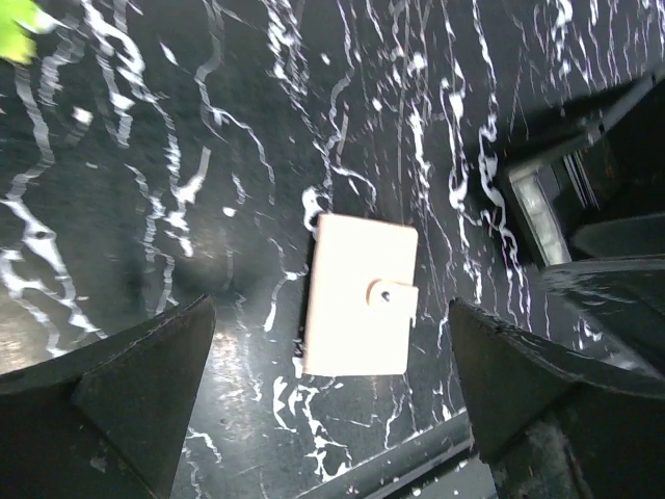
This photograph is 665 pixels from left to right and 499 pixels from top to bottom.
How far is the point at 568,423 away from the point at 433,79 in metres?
0.304

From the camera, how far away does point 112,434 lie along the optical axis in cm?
8.2

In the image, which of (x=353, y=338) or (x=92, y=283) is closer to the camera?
(x=92, y=283)

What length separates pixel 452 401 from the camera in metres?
0.336

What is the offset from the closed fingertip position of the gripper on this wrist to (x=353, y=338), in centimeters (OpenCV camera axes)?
(1.5, 3.8, 12.6)

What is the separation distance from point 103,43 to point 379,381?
0.276 m

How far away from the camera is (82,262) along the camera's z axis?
0.212m

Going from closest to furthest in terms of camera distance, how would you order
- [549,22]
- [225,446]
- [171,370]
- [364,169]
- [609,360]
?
[171,370] → [225,446] → [364,169] → [549,22] → [609,360]

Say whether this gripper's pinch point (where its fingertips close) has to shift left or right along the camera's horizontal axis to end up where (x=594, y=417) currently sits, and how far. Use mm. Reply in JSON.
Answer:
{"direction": "right", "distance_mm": 45}

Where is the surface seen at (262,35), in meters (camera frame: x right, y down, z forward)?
(-0.046, -0.139, 0.256)

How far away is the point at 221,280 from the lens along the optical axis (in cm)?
24.7

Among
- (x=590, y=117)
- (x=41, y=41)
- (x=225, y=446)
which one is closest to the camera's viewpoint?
(x=41, y=41)

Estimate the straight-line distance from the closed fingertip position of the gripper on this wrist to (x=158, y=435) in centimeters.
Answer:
6.9

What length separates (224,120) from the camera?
9.69 inches

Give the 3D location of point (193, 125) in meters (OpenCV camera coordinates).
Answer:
(-0.083, -0.075, 0.238)

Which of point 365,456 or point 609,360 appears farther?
point 609,360

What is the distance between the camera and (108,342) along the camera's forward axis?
0.315 ft

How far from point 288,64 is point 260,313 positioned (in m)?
0.163

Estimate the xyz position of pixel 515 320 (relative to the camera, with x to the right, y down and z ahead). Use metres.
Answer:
(0.167, 0.062, 0.371)

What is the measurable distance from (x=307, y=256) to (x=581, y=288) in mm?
159

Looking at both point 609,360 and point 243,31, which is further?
point 609,360

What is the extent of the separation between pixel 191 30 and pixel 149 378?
21.6cm

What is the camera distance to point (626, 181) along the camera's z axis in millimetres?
415

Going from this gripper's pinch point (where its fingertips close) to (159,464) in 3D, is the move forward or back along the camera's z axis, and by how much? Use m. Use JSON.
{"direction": "back", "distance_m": 0.045}

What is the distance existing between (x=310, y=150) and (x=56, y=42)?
148mm

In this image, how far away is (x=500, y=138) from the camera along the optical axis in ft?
1.174

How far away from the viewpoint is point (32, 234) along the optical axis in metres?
0.202
